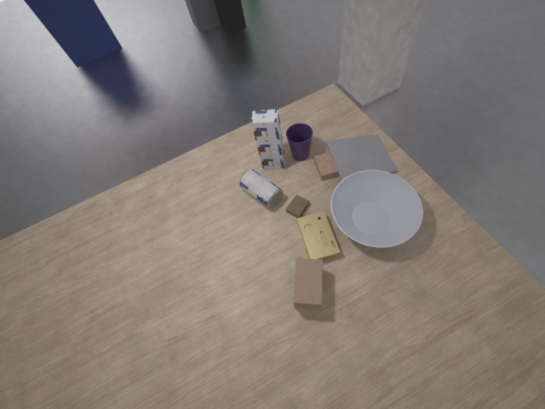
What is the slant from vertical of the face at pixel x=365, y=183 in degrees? 40 degrees.
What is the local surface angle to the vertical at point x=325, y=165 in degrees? 90 degrees.
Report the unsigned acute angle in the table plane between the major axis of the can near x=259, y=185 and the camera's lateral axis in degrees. 43 degrees.
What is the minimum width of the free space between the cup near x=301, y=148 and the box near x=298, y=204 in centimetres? 13 cm.
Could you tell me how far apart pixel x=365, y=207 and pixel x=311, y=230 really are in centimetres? 17 cm.
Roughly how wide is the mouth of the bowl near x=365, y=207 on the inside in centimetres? 22 cm.
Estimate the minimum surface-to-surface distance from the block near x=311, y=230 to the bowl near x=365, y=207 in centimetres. 3 cm.
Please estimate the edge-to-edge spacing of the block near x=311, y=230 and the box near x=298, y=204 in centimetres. 1 cm.
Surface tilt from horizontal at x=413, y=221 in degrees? 55 degrees.
